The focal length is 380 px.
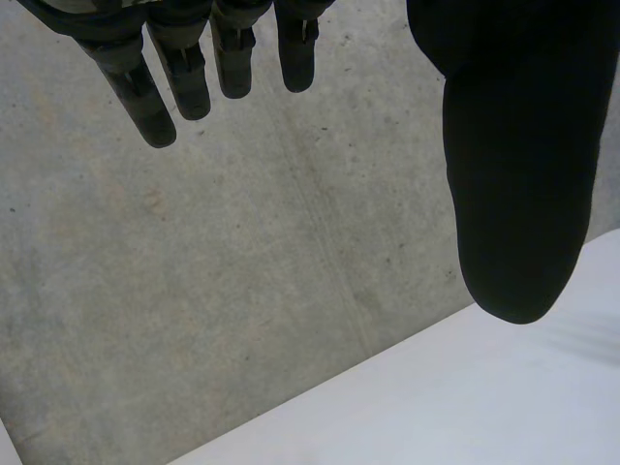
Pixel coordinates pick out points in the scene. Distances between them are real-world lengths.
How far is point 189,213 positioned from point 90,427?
14.65 inches

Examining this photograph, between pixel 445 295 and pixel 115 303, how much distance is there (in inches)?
23.34

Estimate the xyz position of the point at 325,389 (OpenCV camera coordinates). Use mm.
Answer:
(26, 264, 649)

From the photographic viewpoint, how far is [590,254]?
759 mm

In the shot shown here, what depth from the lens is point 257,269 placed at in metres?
0.660

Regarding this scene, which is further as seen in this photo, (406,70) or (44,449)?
(406,70)

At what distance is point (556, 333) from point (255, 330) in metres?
0.461

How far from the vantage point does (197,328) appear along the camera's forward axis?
63.4 cm

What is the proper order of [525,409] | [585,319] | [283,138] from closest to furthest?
[525,409], [585,319], [283,138]

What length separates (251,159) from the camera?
2.173 feet

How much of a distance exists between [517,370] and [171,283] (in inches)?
20.64

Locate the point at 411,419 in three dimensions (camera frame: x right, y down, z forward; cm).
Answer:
(12.7, 23.4, 47.9)

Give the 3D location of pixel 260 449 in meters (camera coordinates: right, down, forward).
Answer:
(-0.074, 0.312, 0.552)

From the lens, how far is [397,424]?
1.576 feet

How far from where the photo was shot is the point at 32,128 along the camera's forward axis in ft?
1.921

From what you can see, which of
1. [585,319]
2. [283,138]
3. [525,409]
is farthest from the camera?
[283,138]

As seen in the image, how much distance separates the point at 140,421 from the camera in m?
0.611

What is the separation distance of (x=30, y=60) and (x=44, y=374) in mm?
489

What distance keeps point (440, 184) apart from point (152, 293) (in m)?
0.565

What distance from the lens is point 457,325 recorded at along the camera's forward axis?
0.688 metres

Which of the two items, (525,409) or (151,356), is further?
(151,356)

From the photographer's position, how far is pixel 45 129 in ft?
1.934
